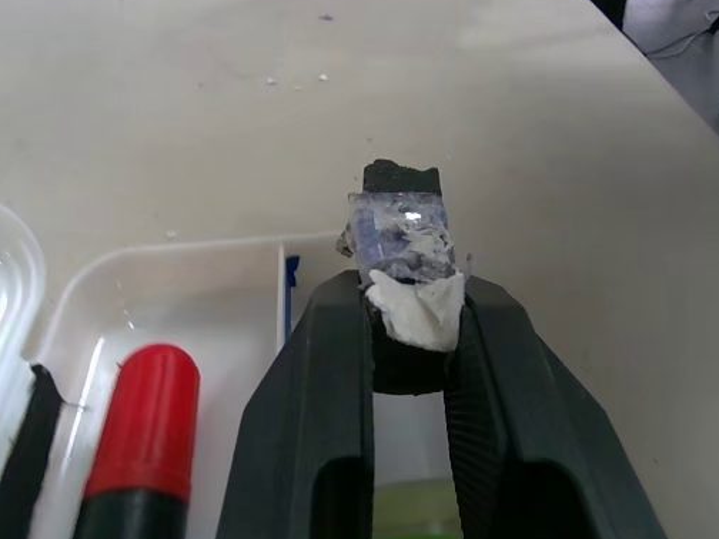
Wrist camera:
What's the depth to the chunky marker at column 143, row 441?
11.1 cm from the camera.
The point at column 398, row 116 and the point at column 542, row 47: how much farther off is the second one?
3.7 cm more distance.
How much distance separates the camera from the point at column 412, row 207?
10.0 cm or so.
